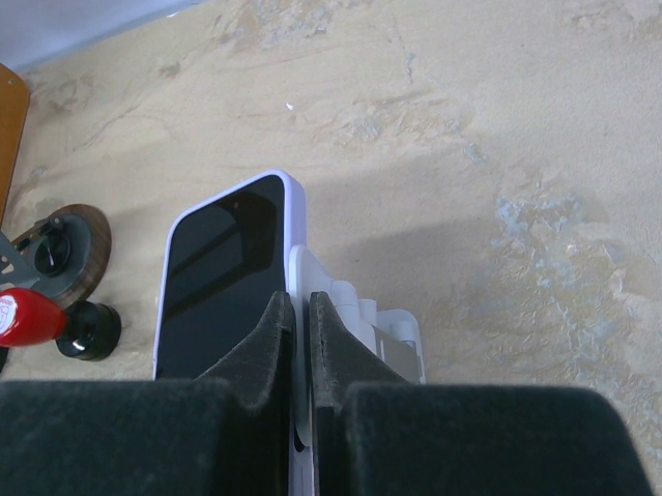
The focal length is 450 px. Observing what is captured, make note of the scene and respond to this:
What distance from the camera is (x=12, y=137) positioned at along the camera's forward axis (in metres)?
0.421

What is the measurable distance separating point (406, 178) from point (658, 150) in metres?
0.129

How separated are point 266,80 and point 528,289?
240 millimetres

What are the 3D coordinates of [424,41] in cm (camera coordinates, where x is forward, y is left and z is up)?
(31.0, -6.3, 14.0)

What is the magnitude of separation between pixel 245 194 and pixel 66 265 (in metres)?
0.230

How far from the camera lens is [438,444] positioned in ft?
0.105

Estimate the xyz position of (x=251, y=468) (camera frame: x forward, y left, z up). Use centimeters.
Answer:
(5.0, 0.9, -2.5)

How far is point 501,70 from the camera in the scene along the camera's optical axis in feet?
0.931

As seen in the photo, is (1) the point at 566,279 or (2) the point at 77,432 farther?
(1) the point at 566,279

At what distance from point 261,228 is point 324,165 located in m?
0.143

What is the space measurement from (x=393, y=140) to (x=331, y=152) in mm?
42

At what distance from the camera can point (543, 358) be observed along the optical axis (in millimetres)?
224

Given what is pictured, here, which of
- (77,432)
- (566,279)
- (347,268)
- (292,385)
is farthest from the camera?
(347,268)

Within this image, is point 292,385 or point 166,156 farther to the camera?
point 166,156

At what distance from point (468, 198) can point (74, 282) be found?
11.23 inches

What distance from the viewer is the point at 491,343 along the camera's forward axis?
0.234 meters

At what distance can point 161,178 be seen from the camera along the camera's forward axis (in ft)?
1.145

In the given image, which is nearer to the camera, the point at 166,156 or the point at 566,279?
the point at 566,279

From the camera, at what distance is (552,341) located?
0.225 m

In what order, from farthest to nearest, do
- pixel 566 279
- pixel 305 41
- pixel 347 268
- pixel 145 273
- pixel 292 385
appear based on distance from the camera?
pixel 305 41, pixel 145 273, pixel 347 268, pixel 566 279, pixel 292 385

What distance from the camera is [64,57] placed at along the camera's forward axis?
45.2cm

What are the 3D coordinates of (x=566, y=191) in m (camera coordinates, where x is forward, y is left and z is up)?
(0.247, -0.126, 0.030)

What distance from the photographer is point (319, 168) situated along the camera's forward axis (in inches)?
11.95
